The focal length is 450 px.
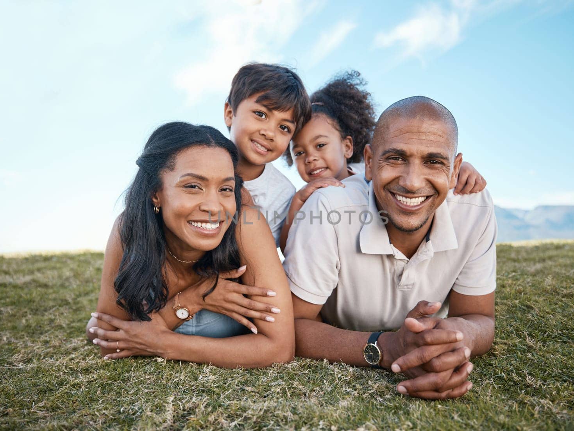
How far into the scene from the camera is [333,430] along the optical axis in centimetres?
225

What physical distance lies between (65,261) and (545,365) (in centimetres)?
817

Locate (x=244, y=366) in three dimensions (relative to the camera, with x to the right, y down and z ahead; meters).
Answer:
(-0.32, 1.12, 3.35)

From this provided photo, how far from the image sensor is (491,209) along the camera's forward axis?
3.73 metres

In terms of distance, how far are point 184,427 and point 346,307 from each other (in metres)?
1.84

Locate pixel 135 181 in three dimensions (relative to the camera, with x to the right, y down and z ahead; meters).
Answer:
(-1.22, -0.27, 3.66)

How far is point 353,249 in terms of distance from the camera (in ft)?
11.8

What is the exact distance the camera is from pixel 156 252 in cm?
355

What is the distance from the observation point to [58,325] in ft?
16.6

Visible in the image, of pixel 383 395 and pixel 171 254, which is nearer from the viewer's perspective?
pixel 383 395

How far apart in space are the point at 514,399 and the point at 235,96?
3863 mm

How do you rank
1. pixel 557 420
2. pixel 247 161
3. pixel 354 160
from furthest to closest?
pixel 354 160 > pixel 247 161 > pixel 557 420

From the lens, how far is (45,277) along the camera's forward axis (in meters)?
7.24

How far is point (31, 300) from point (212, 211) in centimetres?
421

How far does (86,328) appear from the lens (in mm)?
4629

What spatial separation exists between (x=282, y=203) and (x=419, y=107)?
1840mm

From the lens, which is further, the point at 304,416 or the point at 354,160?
the point at 354,160

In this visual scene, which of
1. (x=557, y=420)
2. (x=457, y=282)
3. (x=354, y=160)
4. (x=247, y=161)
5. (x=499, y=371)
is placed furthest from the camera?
(x=354, y=160)

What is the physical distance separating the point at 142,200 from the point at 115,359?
129 centimetres

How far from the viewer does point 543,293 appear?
4.52 metres

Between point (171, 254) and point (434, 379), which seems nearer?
point (434, 379)

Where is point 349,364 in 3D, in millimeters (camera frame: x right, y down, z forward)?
(464, 1097, 3289)

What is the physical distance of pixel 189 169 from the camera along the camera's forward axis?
334cm
